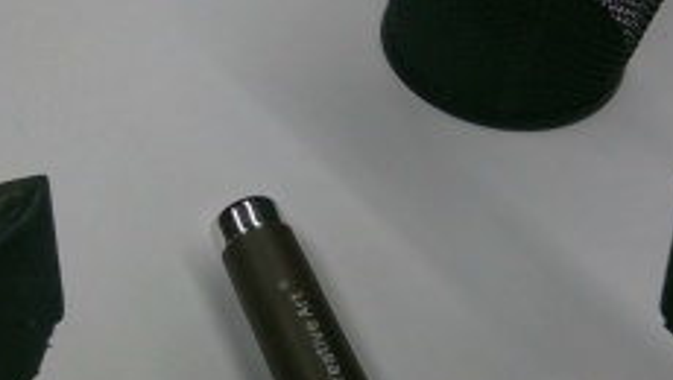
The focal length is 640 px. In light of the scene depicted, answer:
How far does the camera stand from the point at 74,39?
0.220 metres

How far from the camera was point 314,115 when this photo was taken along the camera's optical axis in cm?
20.3

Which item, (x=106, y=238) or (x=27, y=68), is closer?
(x=106, y=238)

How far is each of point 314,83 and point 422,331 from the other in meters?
0.091

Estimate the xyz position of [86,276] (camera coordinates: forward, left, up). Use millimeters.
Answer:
(167, 67, -23)

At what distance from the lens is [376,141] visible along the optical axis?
19.7cm

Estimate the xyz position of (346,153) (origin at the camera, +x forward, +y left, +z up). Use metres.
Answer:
(0.195, -0.003, 0.011)

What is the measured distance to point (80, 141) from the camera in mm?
194

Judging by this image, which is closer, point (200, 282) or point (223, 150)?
point (200, 282)

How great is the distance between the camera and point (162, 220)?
0.178 metres

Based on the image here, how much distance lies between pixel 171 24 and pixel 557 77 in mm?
133

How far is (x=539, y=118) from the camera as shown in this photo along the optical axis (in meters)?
0.199

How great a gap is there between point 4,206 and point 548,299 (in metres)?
0.136

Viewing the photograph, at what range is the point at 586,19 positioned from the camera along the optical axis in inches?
6.69

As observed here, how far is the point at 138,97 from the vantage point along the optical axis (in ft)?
0.672

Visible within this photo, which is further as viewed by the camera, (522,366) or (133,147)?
(133,147)

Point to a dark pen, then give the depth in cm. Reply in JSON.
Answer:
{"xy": [314, 372], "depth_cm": 13.6}

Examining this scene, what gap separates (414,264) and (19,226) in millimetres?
116
